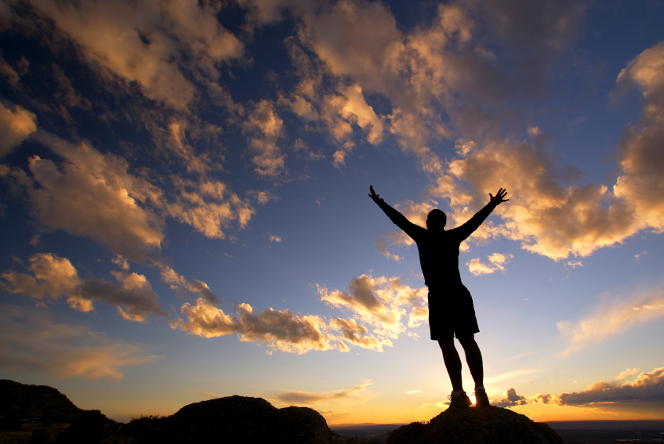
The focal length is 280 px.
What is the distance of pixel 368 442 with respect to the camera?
941 cm

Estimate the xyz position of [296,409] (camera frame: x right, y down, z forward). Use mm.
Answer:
(-901, 4784, 7168)

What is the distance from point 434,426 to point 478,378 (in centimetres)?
113

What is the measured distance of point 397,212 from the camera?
5992 mm

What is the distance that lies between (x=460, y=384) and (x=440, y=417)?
2.25 ft

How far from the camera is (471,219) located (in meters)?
5.75

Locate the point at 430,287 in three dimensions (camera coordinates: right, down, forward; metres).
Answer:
(1.90, 1.26, 5.39)

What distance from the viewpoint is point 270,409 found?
7.15 m

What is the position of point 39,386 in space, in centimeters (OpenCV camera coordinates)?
(-2283, 1286, 2192)

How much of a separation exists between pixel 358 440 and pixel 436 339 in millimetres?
7581

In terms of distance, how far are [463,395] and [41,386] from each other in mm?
31859

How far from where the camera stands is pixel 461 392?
4957mm

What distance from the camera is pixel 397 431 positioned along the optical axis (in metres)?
5.87

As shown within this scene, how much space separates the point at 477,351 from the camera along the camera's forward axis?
4.82 metres

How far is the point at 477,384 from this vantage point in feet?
16.0

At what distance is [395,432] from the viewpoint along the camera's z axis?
589cm
